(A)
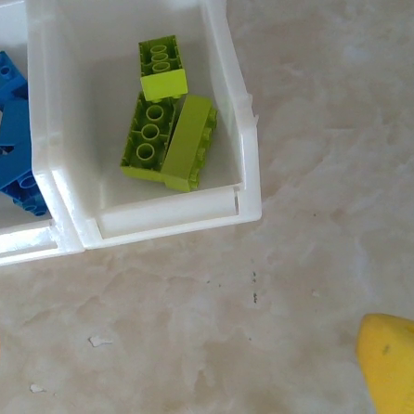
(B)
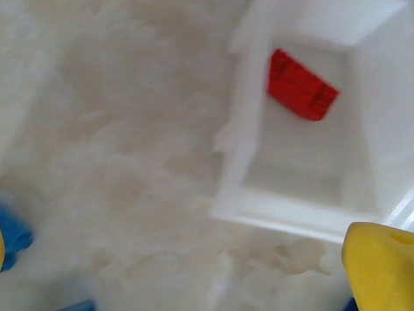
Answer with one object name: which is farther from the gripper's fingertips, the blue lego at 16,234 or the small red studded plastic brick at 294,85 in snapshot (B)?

small red studded plastic brick

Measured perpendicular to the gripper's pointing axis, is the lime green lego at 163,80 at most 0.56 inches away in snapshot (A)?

No

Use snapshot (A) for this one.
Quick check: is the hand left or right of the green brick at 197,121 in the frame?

left

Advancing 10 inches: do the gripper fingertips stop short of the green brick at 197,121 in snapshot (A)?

No

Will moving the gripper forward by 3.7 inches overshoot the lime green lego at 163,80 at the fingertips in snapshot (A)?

No

